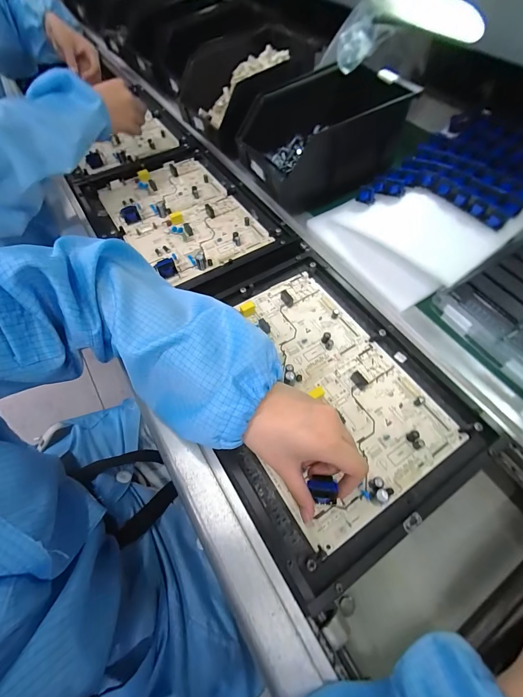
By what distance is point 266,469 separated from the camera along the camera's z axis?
1.021 ft

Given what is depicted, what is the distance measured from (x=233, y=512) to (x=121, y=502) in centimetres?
20.1

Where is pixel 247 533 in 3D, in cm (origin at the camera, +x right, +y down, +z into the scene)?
(-1.3, 16.9, 27.6)

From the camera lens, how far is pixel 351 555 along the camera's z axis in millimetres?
272

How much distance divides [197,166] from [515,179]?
20.23 inches

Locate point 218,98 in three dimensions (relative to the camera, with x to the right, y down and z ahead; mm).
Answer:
(-85, -499, 604)

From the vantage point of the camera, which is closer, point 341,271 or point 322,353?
point 322,353

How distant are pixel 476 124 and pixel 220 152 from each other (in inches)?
16.80

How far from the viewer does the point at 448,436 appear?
0.324 m

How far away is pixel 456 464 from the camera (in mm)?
310

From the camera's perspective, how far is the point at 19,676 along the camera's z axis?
0.517ft

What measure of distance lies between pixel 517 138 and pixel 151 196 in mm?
572

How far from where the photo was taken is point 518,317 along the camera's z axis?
0.343 metres

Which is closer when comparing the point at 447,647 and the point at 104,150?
the point at 447,647

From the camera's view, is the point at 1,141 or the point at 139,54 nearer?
the point at 1,141

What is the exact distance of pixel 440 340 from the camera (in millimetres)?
372

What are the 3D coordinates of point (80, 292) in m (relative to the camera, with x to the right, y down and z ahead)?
(-0.156, -0.048, 0.261)

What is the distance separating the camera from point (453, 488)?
297 mm

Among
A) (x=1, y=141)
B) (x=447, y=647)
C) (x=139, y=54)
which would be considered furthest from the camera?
(x=139, y=54)

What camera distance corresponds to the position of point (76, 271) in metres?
0.263

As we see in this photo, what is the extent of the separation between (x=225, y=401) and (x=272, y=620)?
183 millimetres

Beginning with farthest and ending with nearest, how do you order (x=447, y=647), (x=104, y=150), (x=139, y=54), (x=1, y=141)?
1. (x=139, y=54)
2. (x=104, y=150)
3. (x=1, y=141)
4. (x=447, y=647)

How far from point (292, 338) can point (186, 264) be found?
203mm
